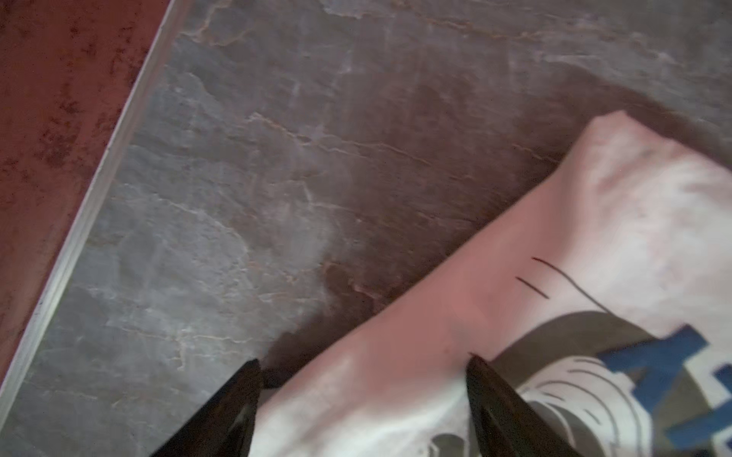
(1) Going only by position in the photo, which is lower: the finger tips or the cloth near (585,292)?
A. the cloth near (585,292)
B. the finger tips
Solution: B
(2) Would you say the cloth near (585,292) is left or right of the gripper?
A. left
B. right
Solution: B
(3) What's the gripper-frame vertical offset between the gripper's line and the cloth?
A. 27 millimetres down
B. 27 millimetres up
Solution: B
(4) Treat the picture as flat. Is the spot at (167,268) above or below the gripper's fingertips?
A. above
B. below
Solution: A
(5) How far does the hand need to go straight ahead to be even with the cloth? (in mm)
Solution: 10 millimetres
